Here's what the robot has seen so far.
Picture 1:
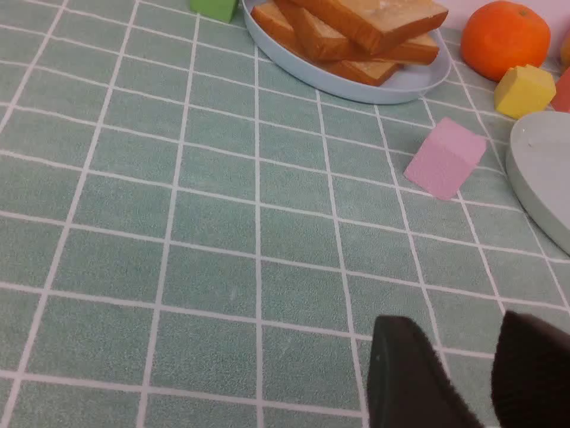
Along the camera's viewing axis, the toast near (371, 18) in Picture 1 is 0.391 m out.
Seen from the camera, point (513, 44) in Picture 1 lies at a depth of 0.487 m.
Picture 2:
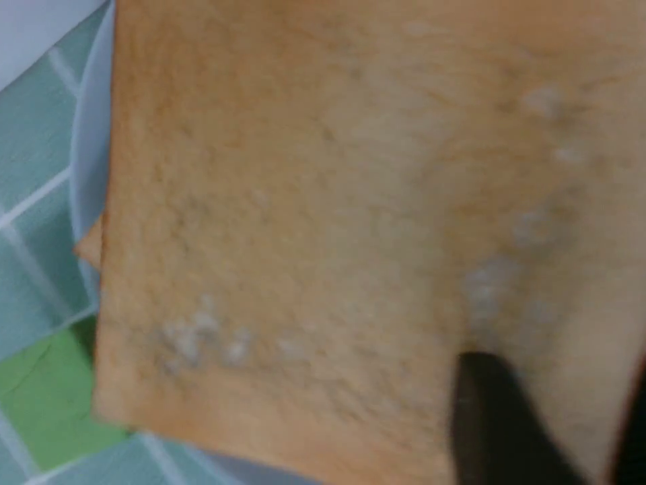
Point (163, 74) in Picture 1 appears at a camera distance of 0.372 m.
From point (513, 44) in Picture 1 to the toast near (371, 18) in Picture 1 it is 0.168 m.
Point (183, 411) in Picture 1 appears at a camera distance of 0.216 m.
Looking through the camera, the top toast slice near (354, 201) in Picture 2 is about 0.111 m away.
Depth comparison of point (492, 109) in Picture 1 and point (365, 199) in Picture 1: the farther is point (492, 109) in Picture 1.
